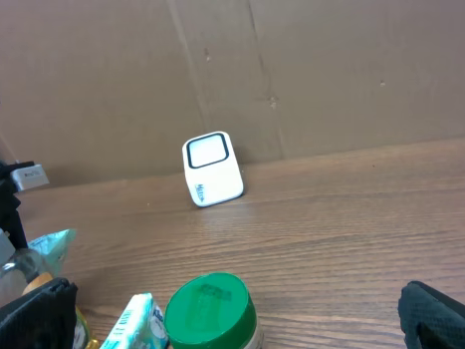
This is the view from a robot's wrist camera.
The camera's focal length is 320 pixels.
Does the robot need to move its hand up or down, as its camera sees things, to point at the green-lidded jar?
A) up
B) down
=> B)
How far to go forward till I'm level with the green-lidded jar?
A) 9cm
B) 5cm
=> A)
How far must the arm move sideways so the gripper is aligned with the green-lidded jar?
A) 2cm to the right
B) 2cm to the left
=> B)
